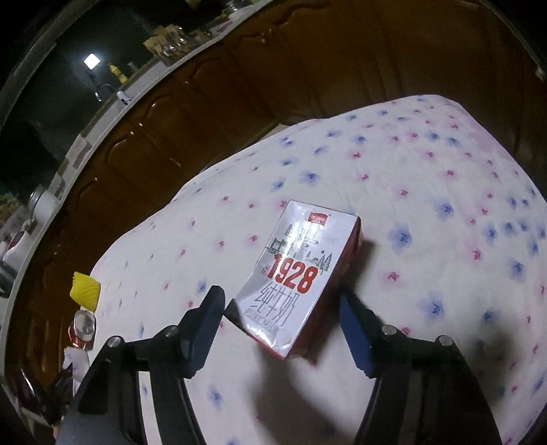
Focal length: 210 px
Of the surface at (x=299, y=171) and the surface at (x=254, y=384), is the latter farther from the camera? Return a boolean.
false
the camera and the surface at (x=322, y=61) less than 100 cm apart? Return a boolean.
true
how much behind the surface at (x=396, y=285) is the surface at (x=189, y=173)
Reply in plain English.
By about 105.8 cm.
The surface at (x=203, y=112) to the milk carton at (x=301, y=274), how far? Reply in plain English.
That's roughly 122.9 cm.
Would you say the milk carton at (x=301, y=274) or the surface at (x=203, y=112) is farther from the camera? Reply in plain English.
Farther: the surface at (x=203, y=112)
distance from camera to the surface at (x=307, y=297)? Reply in plain English.
That's 9.5 cm.
Work out how far the surface at (x=189, y=173) is from the surface at (x=396, y=285). Reply in plain English.
Straight line: 127.7 cm.
